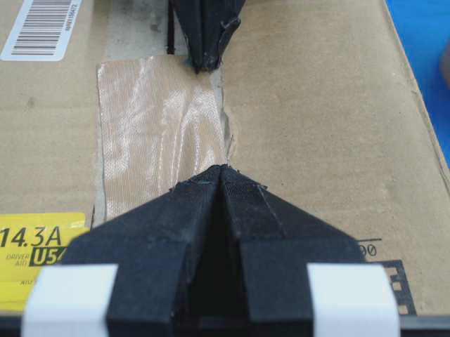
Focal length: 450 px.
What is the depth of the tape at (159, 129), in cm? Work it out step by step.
True size ≈ 4.3 cm
Edges: (99, 139), (224, 133)
Size in the image = √((224 - 99)² + (139 - 133)²) = 125 px
Distance = focal length × true size / size in the image = 450 × 4.3 / 125 = 15.5 cm
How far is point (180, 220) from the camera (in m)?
0.088
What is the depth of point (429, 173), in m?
0.144
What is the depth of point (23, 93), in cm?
16.5
